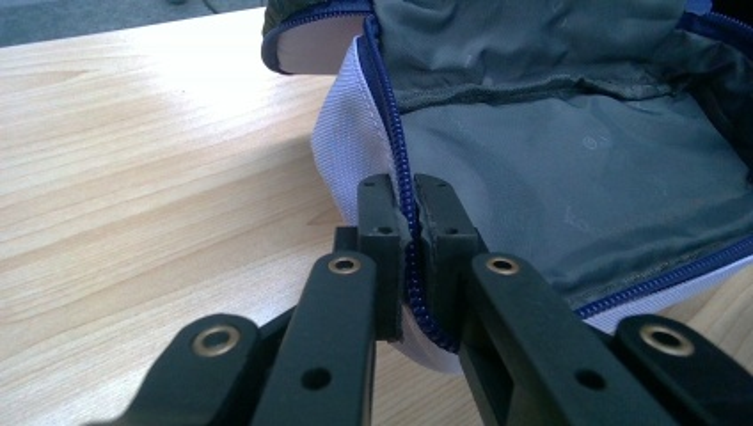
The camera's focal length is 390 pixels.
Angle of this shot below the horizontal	56°
